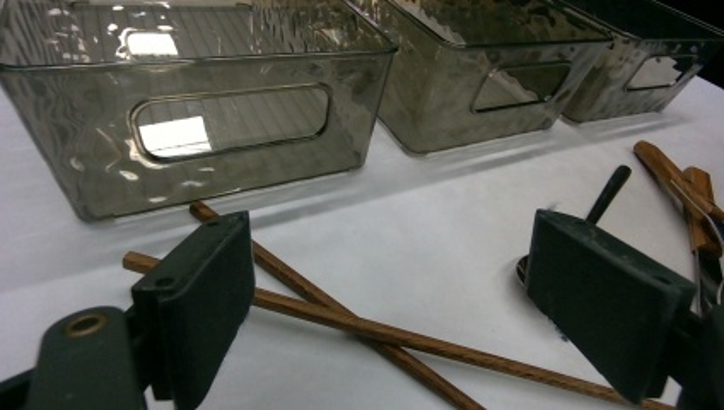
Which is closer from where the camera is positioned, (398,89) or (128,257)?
(128,257)

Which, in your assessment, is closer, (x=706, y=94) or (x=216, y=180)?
(x=216, y=180)

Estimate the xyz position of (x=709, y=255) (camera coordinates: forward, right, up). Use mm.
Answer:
(223, 211, -30)

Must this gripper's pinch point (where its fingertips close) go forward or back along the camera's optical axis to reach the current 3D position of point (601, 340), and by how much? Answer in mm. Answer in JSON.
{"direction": "back", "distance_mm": 42}

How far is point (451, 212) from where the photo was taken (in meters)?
0.217

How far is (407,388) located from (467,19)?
35.8 centimetres

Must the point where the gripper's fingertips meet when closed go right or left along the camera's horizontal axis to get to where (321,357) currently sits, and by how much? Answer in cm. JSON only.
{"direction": "left", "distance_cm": 2.5}

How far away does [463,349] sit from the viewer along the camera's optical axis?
15.0 cm

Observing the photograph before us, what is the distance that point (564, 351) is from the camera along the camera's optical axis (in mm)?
167

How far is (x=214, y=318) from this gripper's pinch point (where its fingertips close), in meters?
0.058

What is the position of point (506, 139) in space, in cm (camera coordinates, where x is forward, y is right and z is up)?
(28.5, 11.1, 5.1)

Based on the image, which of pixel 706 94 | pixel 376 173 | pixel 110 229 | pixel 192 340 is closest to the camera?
pixel 192 340

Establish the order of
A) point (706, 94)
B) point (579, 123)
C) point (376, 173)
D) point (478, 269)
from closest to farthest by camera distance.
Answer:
point (478, 269)
point (376, 173)
point (579, 123)
point (706, 94)

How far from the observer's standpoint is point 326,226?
192 millimetres

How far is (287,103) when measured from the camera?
23.5 cm

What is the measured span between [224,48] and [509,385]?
30.6 centimetres

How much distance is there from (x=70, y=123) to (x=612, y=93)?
1.195ft

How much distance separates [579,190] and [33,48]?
0.323m

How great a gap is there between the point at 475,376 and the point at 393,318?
0.132ft

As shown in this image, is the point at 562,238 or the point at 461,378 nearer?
the point at 562,238

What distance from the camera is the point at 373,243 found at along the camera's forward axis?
0.623ft

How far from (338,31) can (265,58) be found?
0.094 meters

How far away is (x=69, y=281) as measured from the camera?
147mm

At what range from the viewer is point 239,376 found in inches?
5.28

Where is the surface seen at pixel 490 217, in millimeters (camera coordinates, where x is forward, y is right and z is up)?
(221, 77, -7)

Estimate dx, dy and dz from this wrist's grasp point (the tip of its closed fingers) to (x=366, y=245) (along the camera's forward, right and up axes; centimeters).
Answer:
(7.5, -0.7, -1.3)

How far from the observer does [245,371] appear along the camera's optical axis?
0.136 metres
